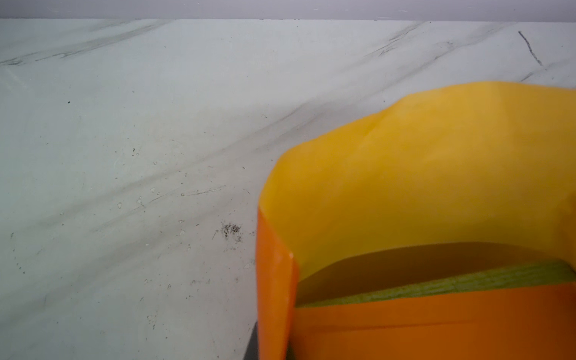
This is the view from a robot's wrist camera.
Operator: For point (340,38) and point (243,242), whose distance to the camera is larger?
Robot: point (340,38)
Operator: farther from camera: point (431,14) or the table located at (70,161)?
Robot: point (431,14)
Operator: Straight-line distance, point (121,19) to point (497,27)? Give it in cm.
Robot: approx. 56.6 centimeters
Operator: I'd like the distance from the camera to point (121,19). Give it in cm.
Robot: approx. 37.0 centimeters
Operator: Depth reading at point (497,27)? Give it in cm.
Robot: approx. 42.2 centimeters
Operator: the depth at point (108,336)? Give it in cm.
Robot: approx. 19.1 centimeters
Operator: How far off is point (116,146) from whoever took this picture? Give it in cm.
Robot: approx. 27.2 centimeters
